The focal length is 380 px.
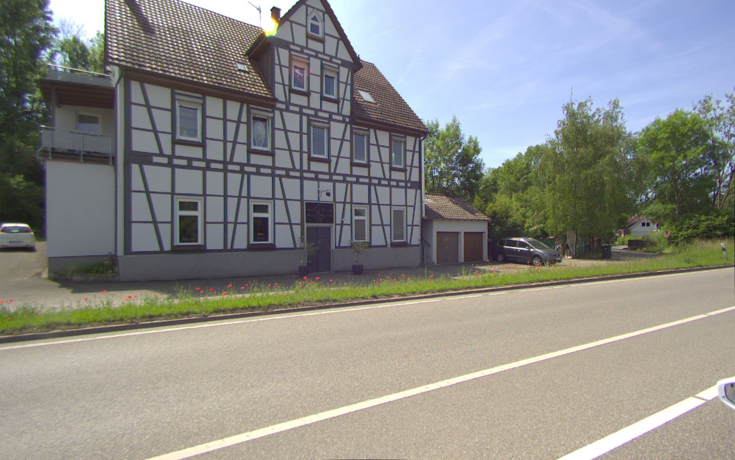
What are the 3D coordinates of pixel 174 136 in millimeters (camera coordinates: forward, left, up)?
(15743, 8188, 3846)

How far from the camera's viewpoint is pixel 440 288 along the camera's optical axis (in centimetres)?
937

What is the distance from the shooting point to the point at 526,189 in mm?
57171

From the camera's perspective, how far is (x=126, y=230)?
14.8 metres

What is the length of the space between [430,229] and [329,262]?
8027 mm

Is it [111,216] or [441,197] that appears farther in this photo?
[441,197]

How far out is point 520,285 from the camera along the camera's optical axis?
1067cm

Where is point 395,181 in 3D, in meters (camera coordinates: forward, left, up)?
(23.00, -1.55, 3.03)

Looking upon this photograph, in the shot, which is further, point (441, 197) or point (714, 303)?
point (441, 197)

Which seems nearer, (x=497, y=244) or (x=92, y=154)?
(x=92, y=154)

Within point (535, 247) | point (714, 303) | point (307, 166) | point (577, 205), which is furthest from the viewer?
point (577, 205)

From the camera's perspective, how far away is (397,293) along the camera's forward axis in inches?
337

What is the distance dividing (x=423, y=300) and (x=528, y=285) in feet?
13.2

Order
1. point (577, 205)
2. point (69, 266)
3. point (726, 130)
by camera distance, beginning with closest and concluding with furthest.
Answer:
point (69, 266)
point (577, 205)
point (726, 130)

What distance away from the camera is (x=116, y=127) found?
14.7 metres

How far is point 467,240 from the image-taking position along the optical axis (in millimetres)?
27603

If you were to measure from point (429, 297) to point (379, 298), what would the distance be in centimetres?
117

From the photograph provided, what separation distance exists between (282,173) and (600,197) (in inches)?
988

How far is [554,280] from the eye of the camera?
11.6 m

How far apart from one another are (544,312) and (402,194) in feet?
54.9

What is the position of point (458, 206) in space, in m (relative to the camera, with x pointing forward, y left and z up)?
(27.94, -6.55, 1.86)

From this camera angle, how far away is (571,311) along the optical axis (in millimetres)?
7225

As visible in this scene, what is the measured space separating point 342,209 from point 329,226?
4.03 ft
